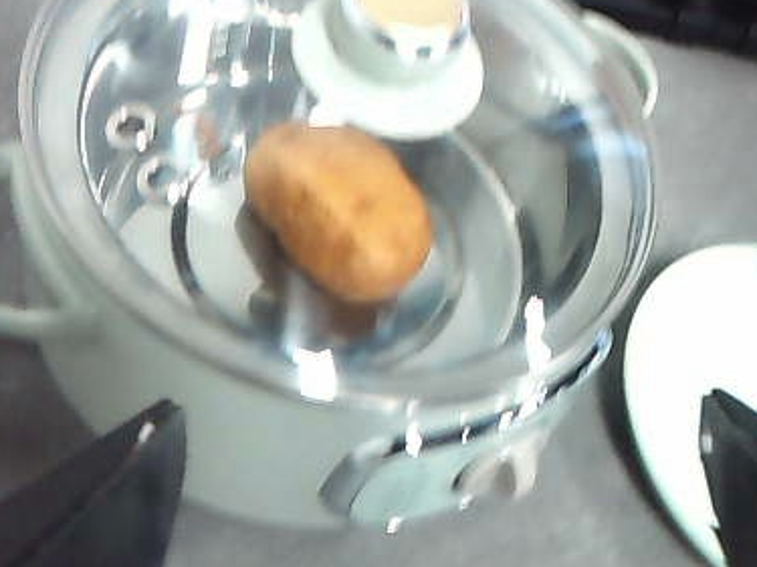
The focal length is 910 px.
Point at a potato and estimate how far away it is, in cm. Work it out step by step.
Location: (330, 188)
Opposite edges: (278, 125), (405, 284)
Apparent span = sqrt((405 - 278)^2 + (284 - 125)^2) = 203 px
Physical span ≈ 9.0 cm
Distance from the camera = focal length * physical span / apparent span = 910 * 9.0 / 203 = 40.3 cm
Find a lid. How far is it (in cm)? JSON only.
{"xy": [257, 9], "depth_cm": 41.9}
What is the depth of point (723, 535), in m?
0.12
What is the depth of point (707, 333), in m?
0.53
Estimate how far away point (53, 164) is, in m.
0.30
